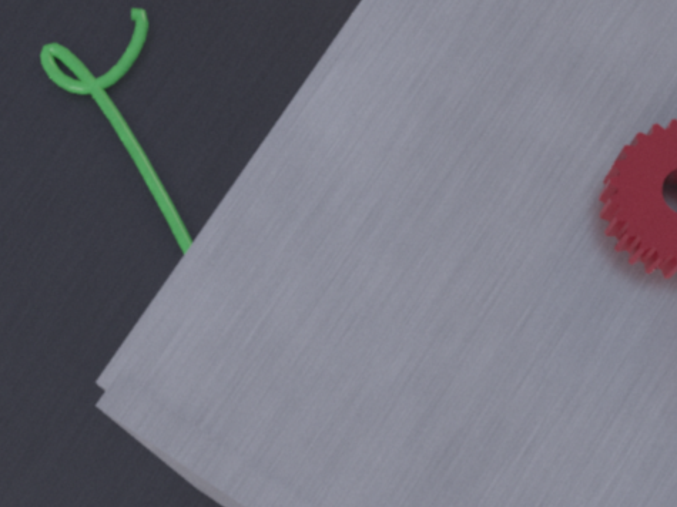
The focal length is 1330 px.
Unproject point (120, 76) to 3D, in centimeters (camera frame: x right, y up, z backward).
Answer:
(-9.9, 8.1, -60.2)

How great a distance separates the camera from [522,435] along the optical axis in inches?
12.81

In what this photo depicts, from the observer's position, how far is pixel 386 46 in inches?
13.83

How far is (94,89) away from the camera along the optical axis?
0.598 metres

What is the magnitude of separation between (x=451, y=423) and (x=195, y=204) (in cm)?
28.6

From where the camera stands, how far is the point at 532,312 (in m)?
0.333

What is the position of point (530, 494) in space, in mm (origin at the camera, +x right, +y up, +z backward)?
(46, -58, -322)

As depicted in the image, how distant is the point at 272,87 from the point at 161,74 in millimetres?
51

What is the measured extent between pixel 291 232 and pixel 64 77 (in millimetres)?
294

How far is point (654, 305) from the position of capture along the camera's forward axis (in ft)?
1.095

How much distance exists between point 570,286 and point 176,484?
272mm

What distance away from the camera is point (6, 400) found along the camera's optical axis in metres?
0.568

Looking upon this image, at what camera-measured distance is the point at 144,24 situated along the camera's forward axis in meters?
0.607

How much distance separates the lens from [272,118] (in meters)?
0.600

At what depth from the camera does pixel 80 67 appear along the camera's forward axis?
601 mm

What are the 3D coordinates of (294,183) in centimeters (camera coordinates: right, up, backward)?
(-1.1, 1.8, -34.2)
